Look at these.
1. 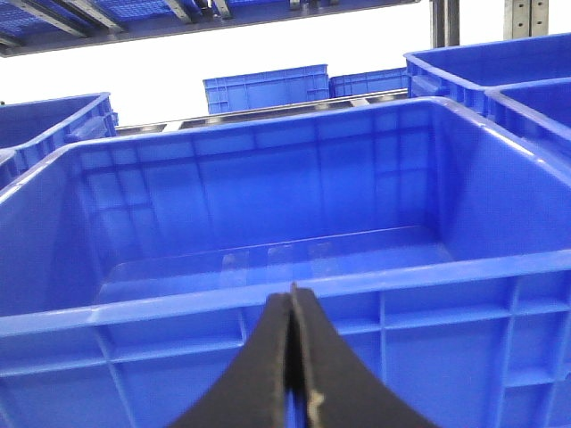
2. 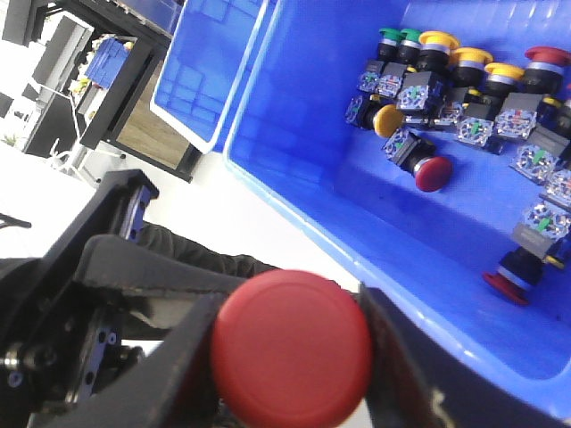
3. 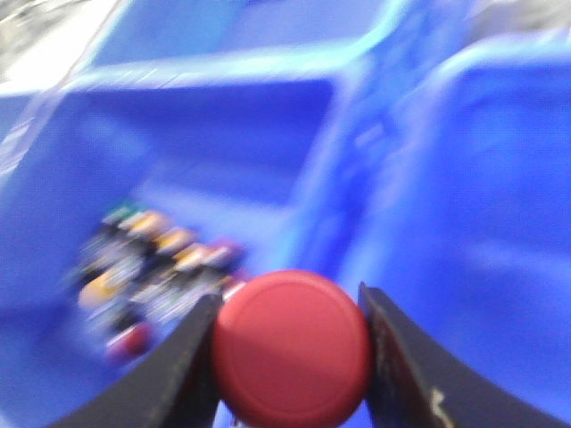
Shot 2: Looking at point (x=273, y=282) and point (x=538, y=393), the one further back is point (x=538, y=393).
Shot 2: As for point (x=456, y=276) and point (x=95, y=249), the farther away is point (x=456, y=276).
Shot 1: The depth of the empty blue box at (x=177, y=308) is 20.9 centimetres.
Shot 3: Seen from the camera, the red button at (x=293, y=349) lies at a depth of 9.8 centimetres.
